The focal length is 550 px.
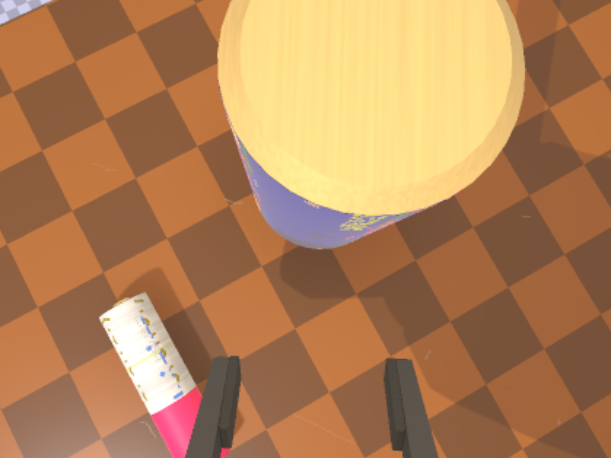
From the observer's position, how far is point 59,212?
21.7 cm

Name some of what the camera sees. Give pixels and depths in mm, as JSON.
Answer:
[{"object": "battery", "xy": [155, 371], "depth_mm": 196}, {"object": "can", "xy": [366, 78], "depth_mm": 88}]

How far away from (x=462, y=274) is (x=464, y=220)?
0.022 metres

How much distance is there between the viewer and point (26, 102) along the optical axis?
0.721 feet

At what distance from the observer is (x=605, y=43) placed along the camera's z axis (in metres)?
0.233

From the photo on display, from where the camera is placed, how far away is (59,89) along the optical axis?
0.221 meters

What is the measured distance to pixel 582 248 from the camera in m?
0.225

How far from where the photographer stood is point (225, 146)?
8.73 inches

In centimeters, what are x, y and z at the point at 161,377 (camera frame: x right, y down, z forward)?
(-5.0, 5.1, 19.6)

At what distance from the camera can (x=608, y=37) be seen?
23.3 cm

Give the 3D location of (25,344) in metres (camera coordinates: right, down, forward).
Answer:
(-0.106, 0.043, 0.213)

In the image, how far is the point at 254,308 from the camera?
0.217 m
